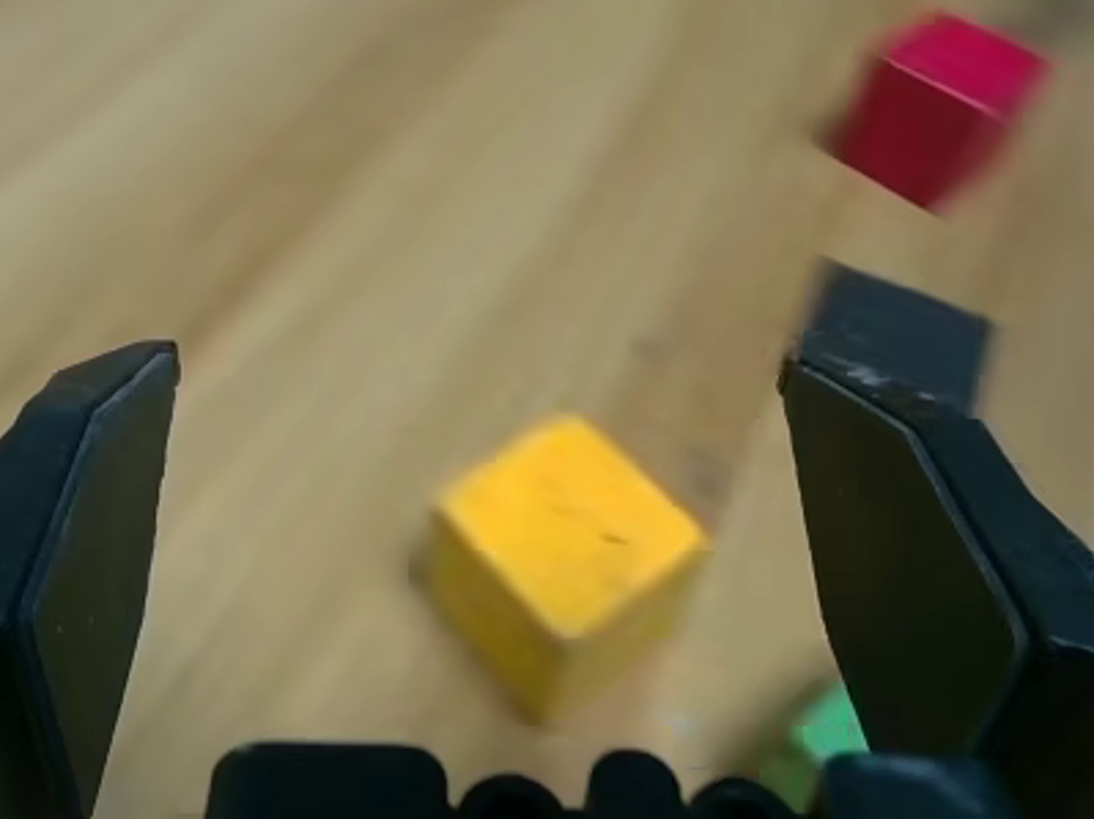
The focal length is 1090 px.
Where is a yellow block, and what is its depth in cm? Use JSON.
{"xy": [560, 560], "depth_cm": 20.2}
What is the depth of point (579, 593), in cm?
19.7
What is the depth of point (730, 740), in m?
0.217
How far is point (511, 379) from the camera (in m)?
0.285
